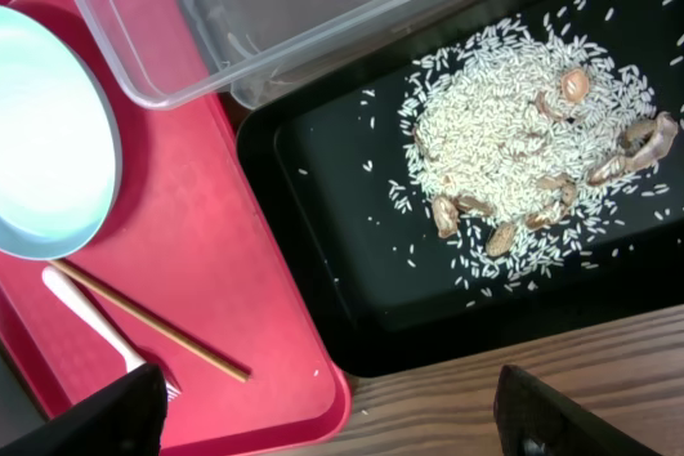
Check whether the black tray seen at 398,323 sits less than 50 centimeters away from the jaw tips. yes
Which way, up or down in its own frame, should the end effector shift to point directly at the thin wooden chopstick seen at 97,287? down
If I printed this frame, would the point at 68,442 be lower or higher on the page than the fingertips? lower
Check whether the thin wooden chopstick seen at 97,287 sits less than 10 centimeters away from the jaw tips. no
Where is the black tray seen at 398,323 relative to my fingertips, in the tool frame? 4.9 centimeters to the right, 11.5 centimeters down, 17.5 centimeters forward
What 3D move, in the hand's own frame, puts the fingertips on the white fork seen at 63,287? 22.5 centimeters to the left, 11.7 centimeters down, 22.4 centimeters forward
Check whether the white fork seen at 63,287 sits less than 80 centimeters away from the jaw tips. yes
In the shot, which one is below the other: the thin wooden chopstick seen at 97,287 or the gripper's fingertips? the gripper's fingertips
